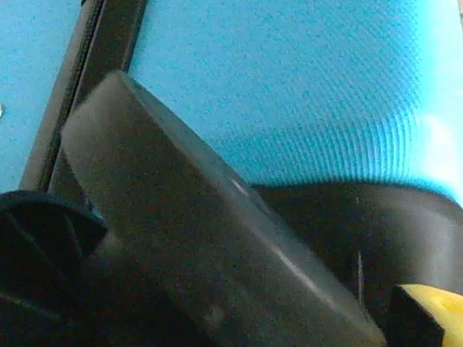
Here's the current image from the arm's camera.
Q1. Seen from the wrist camera, is moving the black spinner wheel at pixel (198, 226) toward the blue shell at pixel (290, 13) a move to the right or to the left?
A1. Right

Q2. With respect to the black spinner wheel at pixel (198, 226), where is the blue shell at pixel (290, 13) in depth from the camera: closer or farther?
A2. Farther

Q3. If the robot picked up the black spinner wheel at pixel (198, 226), which way would it have to carry it in the image to reach the blue shell at pixel (290, 13), down or up?
A3. Up

